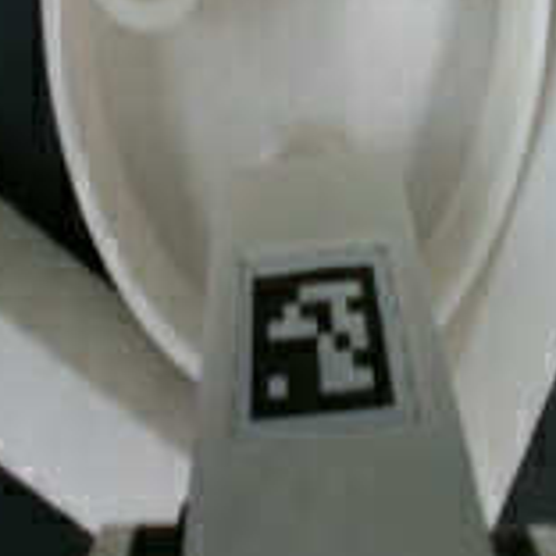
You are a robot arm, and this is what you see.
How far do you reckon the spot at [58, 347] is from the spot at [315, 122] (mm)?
67 mm or so.
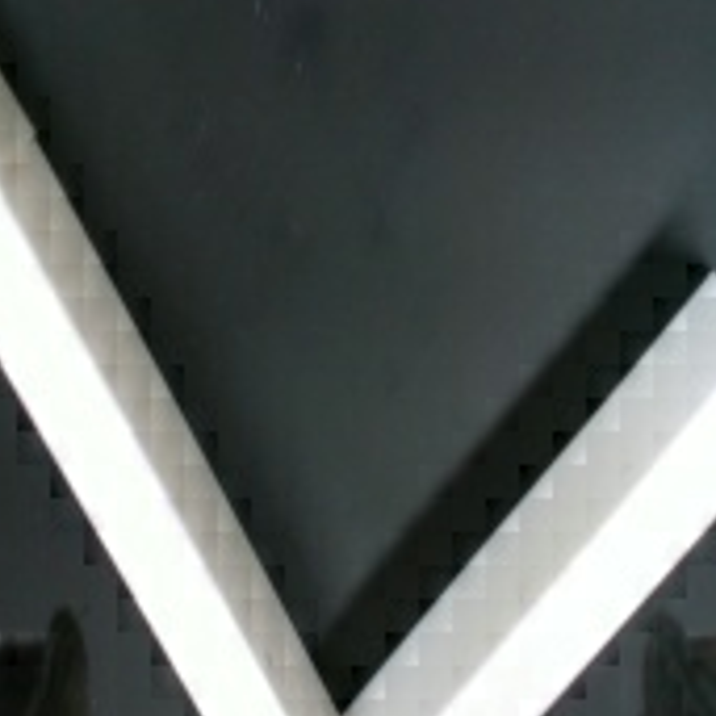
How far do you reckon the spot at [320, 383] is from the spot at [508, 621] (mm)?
71 mm or so.
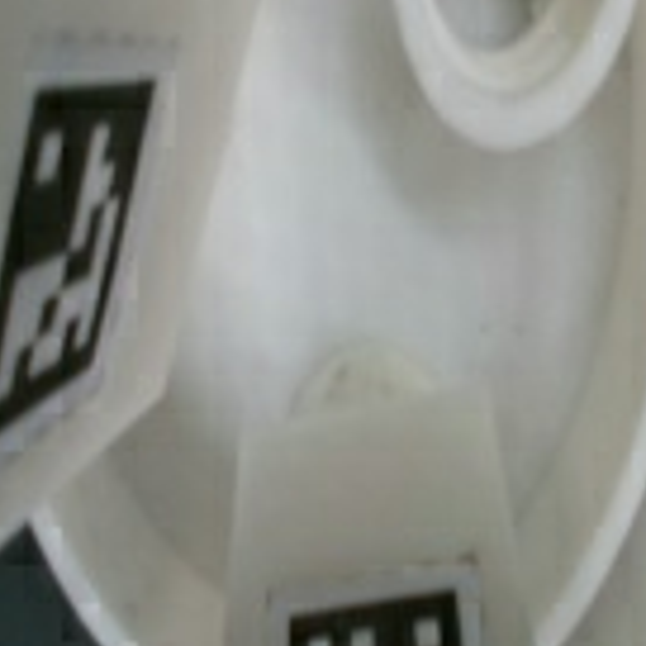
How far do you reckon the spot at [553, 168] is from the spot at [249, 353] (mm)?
57 mm or so.
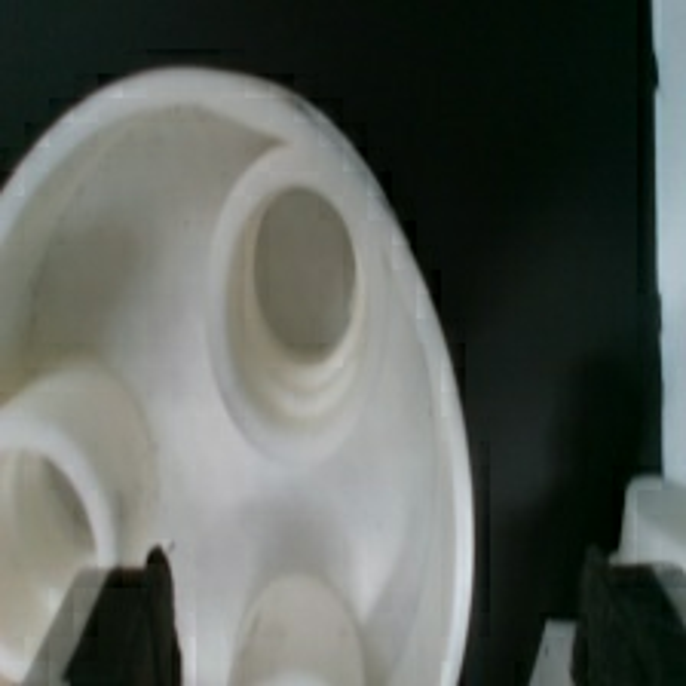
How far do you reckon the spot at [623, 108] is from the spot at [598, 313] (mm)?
28 mm or so.
